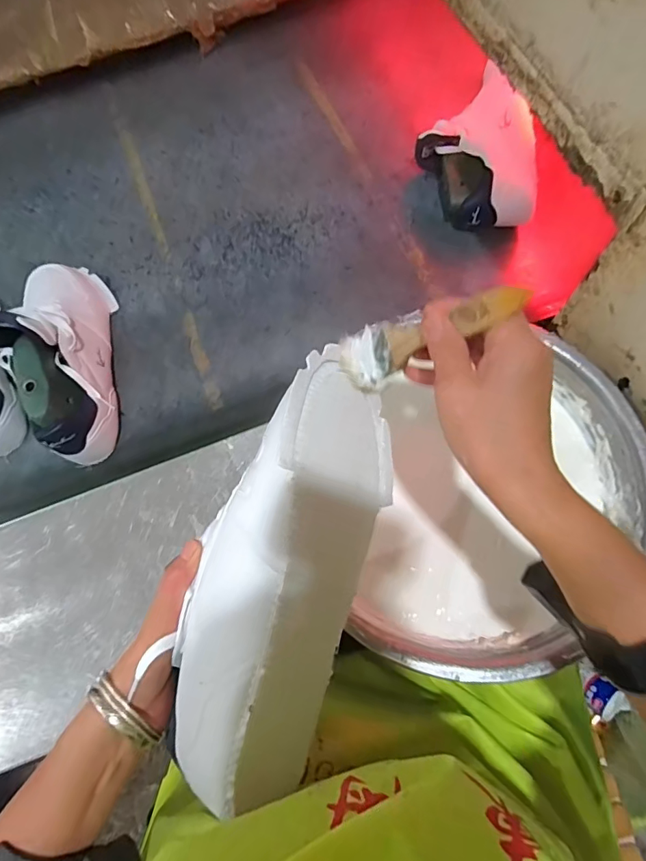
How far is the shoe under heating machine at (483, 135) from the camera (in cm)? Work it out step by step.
Edges: (487, 60), (486, 228)
Physical span across the line of sight ≈ 23.2 cm
Apparent span = √((487 − 486)² + (228 − 60)²) = 168 px
Focal length ≈ 460 px
Distance from the camera = focal length × physical span ÷ apparent span = 460 × 23.2 ÷ 168 = 63.5 cm
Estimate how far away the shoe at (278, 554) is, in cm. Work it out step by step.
Edges: (338, 350), (196, 796)
Physical span across the line of sight ≈ 30.8 cm
Apparent span = √((338 − 196)² + (796 − 350)²) = 468 px
Distance from the camera = focal length × physical span ÷ apparent span = 460 × 30.8 ÷ 468 = 30.3 cm
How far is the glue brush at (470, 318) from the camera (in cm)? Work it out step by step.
Edges: (353, 385), (528, 290)
Physical span across the line of sight ≈ 12.7 cm
Apparent span = √((528 − 353)² + (385 − 290)²) = 199 px
Distance from the camera = focal length × physical span ÷ apparent span = 460 × 12.7 ÷ 199 = 29.4 cm
